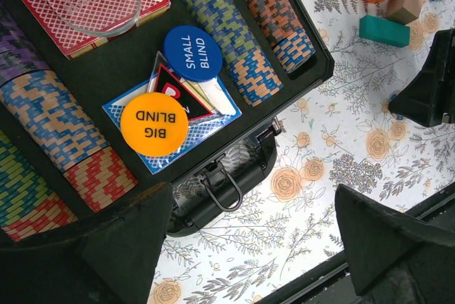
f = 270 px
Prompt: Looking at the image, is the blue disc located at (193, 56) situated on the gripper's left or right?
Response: left

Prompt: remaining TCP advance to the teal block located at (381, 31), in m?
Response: 0.271 m

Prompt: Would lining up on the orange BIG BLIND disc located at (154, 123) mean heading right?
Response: no

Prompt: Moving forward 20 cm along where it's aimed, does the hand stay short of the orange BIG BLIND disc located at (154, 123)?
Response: no

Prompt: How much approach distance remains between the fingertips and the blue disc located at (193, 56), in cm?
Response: 11.8 cm

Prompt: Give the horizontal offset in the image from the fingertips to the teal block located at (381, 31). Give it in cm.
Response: right: 16.8 cm

